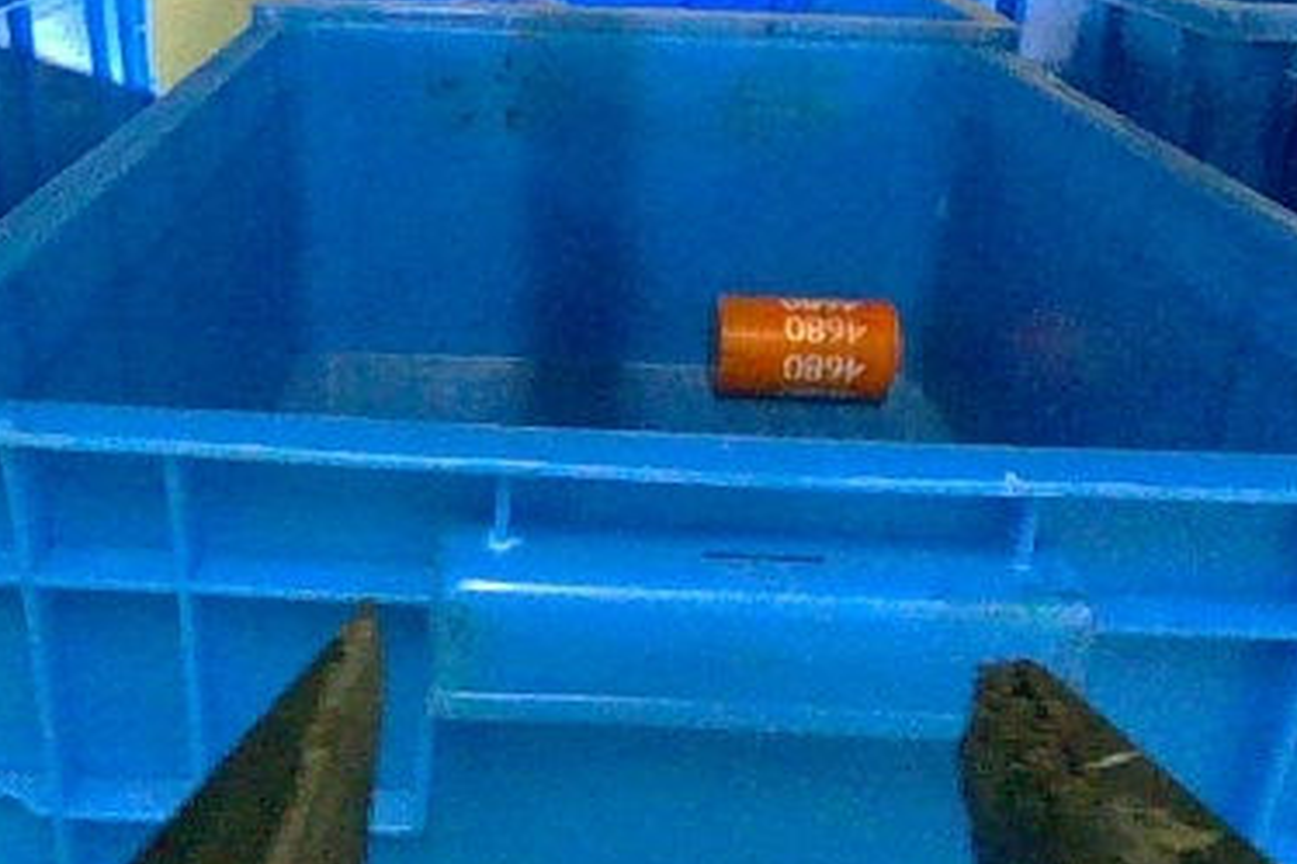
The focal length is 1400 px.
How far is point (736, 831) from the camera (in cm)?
25.0
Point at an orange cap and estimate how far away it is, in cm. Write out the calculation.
Location: (806, 341)
Endpoints: (716, 345), (903, 352)
Size in pixels = √((903 − 716)² + (352 − 345)²) = 187 px
Actual size ≈ 8.0 cm
Depth = focal length × actual size / size in pixels = 1400 × 8.0 / 187 = 59.9 cm
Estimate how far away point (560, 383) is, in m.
0.632
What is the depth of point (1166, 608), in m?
0.226
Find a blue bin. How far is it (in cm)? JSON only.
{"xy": [514, 501], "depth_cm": 22.1}
